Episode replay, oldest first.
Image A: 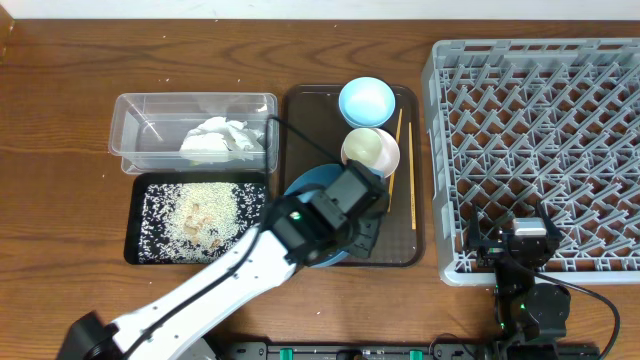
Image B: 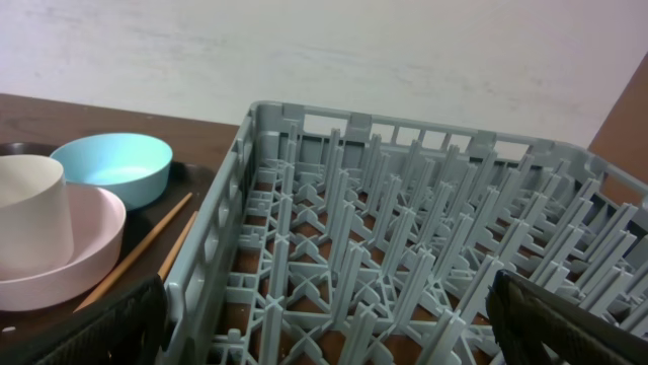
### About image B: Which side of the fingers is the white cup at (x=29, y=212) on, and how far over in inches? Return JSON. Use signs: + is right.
{"right_in": -7.9}

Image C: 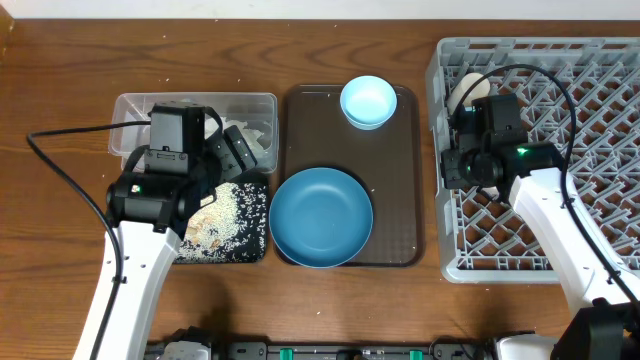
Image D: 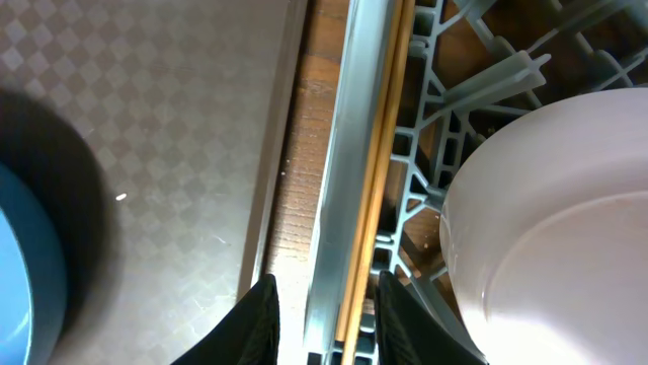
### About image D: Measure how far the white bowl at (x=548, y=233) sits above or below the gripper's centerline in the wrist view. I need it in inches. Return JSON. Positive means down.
{"down_in": -0.8}

